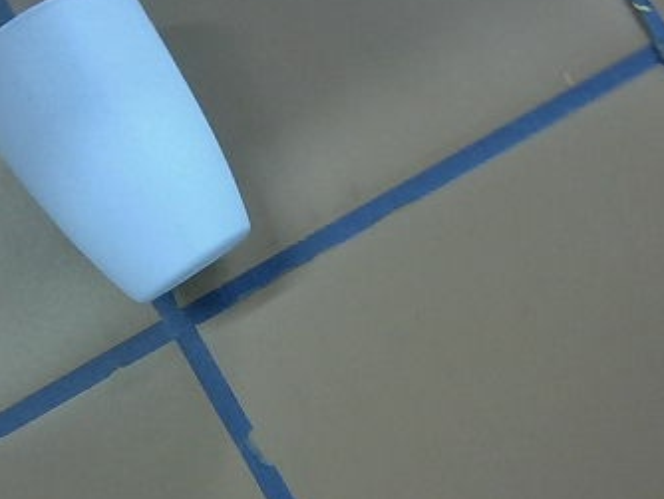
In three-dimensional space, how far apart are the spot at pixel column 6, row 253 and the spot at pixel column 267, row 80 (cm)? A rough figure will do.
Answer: 13 cm.
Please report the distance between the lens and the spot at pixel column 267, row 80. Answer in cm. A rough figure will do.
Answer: 40 cm.
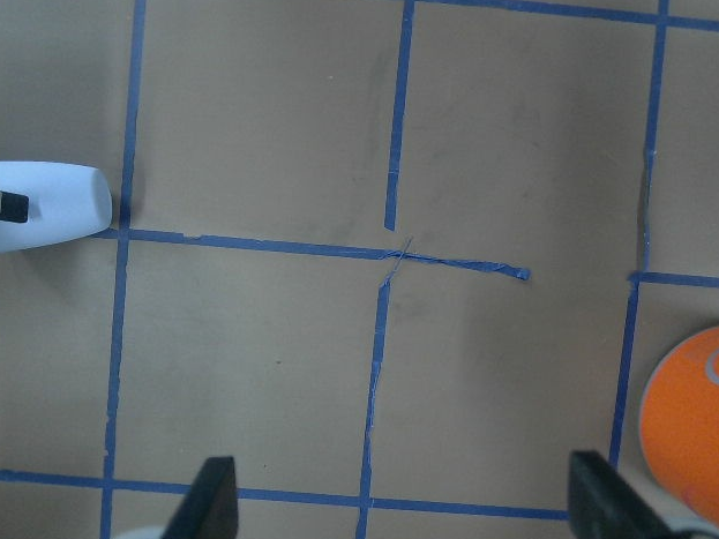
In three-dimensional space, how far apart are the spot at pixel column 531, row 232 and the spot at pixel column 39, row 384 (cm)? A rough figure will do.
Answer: 48 cm.
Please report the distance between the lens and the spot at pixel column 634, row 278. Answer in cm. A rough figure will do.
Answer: 51 cm.
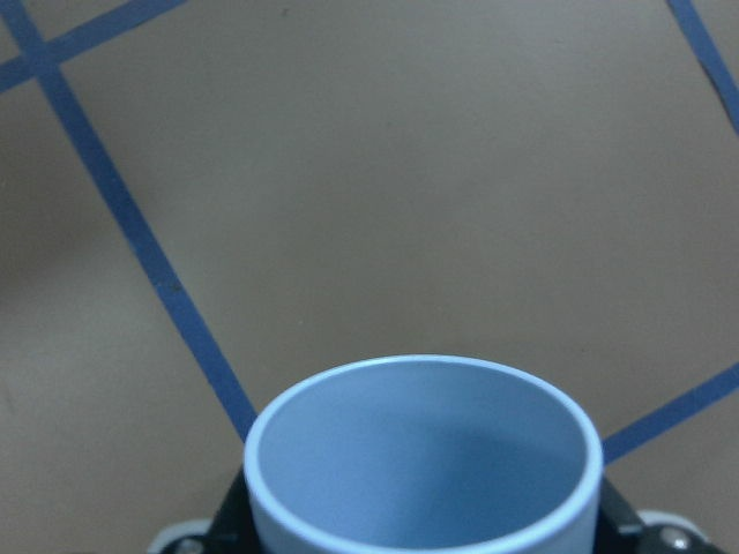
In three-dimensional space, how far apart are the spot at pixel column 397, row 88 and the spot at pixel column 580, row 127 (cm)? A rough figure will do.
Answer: 8 cm.
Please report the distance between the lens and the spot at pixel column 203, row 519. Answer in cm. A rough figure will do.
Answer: 20 cm.
